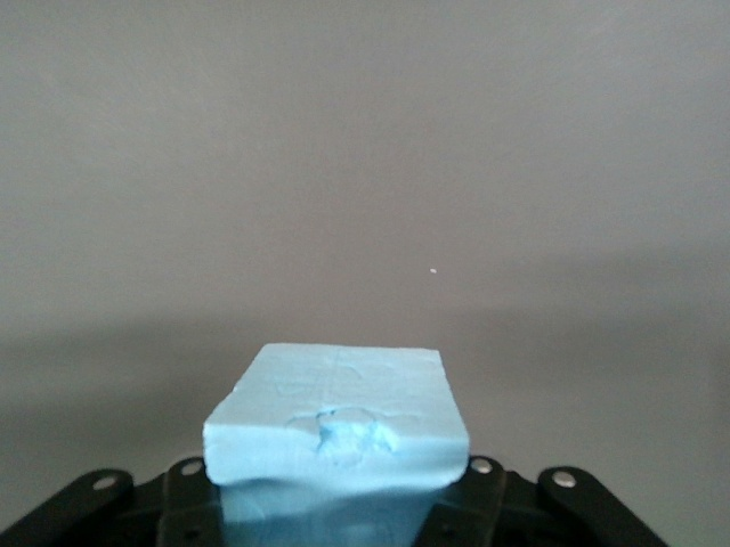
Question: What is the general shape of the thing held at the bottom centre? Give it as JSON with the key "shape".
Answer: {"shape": "rectangular block"}

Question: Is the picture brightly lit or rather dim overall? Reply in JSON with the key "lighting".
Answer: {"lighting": "rather dim"}

Question: hey which is further back, the blue block near x=338, y=415 or point x=397, y=341
Answer: point x=397, y=341

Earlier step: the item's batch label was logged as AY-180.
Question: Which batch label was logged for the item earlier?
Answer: The batch label logged earlier was AY-180.

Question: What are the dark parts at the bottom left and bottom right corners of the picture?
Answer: They are the black fingers of the gripper, with round screw or pin heads on them.

